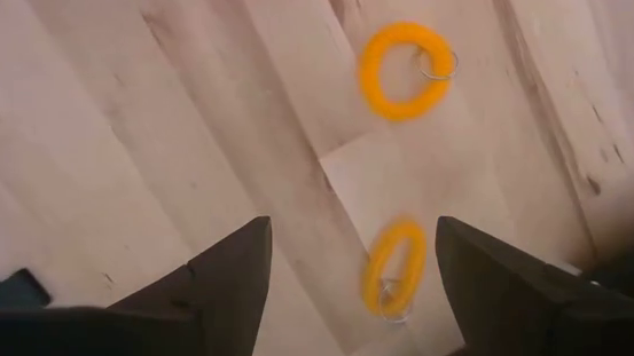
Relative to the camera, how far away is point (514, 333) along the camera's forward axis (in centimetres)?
7.1

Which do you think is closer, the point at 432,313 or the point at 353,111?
the point at 353,111

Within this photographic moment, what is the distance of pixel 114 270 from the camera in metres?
0.222

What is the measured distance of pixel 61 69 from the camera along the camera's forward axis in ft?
0.642

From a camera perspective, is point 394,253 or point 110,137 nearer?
point 110,137

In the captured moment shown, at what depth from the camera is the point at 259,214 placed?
22.4 centimetres

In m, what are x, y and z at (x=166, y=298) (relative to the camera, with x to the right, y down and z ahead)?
(-0.025, 0.020, 0.061)

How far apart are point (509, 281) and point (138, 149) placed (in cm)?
19.7

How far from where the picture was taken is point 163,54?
19.9cm

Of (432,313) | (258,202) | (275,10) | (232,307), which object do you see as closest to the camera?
(232,307)

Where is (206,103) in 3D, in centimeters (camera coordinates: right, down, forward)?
(-6.1, -4.2, 20.7)

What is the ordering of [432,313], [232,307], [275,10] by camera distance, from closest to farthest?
[232,307] < [275,10] < [432,313]

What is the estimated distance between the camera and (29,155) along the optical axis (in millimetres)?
203

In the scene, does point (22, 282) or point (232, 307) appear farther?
point (22, 282)

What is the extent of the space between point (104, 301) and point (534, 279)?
0.237m

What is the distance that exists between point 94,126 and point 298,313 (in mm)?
164

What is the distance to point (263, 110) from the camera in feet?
0.691

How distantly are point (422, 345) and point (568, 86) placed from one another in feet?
0.633

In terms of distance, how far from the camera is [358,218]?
230mm

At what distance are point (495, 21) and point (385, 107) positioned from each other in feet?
0.268

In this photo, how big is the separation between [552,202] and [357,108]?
0.478ft

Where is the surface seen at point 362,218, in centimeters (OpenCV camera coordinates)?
(2.8, 2.5, 23.0)

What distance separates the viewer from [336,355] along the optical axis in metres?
0.250
